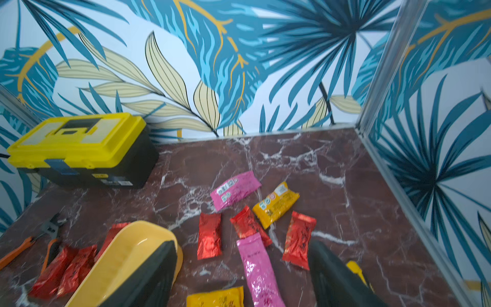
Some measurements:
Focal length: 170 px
How far sideways must you move the gripper to be aligned with the yellow bag at pixel x=271, y=208?
Answer:
Right 6.2 cm
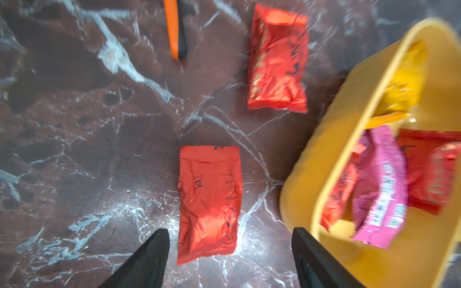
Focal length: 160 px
How far sideways must you move the gripper to be aligned with the pink tea bag at pixel x=380, y=196?
Answer:
Right 15.3 cm
